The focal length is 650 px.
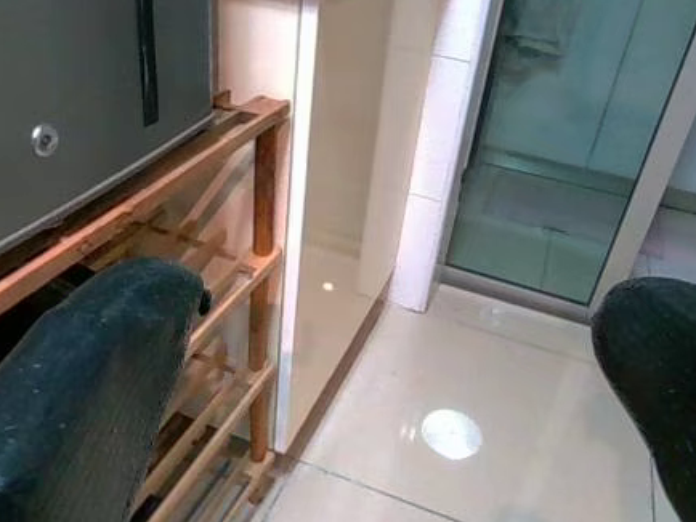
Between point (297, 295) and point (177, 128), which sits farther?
point (297, 295)

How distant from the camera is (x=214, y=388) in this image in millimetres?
778

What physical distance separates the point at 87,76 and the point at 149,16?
0.224 ft

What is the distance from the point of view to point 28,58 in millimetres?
351

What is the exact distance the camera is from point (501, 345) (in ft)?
4.155

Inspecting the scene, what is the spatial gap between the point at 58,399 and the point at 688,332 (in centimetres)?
7.1

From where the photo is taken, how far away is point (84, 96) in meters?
0.400

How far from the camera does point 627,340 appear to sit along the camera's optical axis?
0.093 m

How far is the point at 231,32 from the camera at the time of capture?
62.7 centimetres

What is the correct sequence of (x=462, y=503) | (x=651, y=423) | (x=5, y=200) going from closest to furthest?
(x=651, y=423) → (x=5, y=200) → (x=462, y=503)

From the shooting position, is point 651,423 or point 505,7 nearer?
point 651,423

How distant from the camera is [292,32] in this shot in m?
0.609

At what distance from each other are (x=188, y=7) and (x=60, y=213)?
7.29 inches

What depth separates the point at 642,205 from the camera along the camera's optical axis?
1.211 meters

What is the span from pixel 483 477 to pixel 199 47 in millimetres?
773

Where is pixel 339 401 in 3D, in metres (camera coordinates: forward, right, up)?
(1.103, -0.015, -0.233)

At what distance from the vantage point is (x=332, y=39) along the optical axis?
25.42 inches

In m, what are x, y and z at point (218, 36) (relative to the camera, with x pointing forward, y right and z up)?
(0.632, -0.127, 0.221)

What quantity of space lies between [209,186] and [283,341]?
0.730 ft

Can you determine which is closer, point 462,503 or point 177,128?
point 177,128

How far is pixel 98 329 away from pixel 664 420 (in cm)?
7.1

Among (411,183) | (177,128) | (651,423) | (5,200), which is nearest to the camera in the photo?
(651,423)

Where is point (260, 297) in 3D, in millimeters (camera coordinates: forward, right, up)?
(764, -102, -41)
